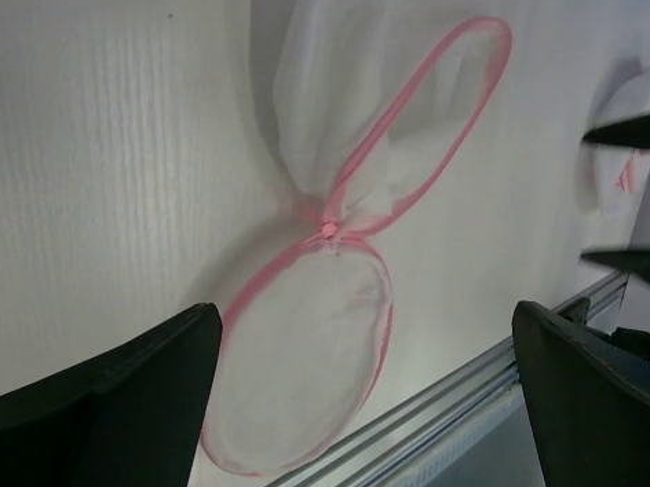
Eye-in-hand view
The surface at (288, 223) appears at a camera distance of 12.5 inches.
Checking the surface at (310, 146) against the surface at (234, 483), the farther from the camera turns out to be the surface at (234, 483).
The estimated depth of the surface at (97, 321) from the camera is 10.0 inches.
